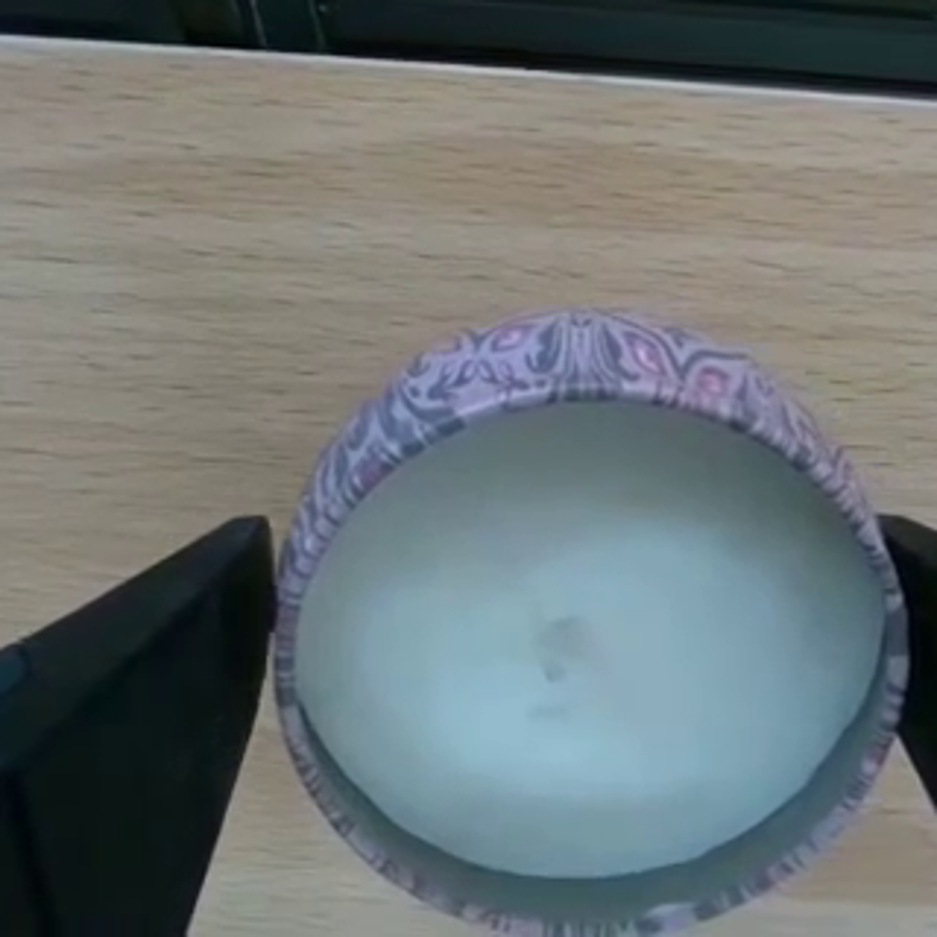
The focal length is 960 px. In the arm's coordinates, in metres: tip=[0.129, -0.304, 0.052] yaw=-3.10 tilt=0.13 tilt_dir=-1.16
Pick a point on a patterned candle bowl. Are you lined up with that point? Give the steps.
Patterned candle bowl: at (595, 660)
Spot straight below the gripper: (588, 567)
Offset right in the image ~ 0.000 m
Offset up in the image ~ -0.003 m
Image right, in the arm's axes = (cos(yaw), sin(yaw)) = (cos(-3.10), sin(-3.10)) = (-0.999, -0.042)
Image up, in the arm's axes = (-sin(yaw), cos(yaw)) = (0.042, -0.999)
Move = offset right * image right + offset up * image up = 0.000 * (-0.999, -0.042) + (-0.003) * (0.042, -0.999) = (0.000, 0.003) m
New position = tip + move = (0.129, -0.304) + (0.000, 0.003) = (0.129, -0.301) m
Distance to move = sqrt(0.000**2 + 0.003**2) = 0.003 m
Lined up (within 0.02 m)? 0.003 < 0.02, so yes
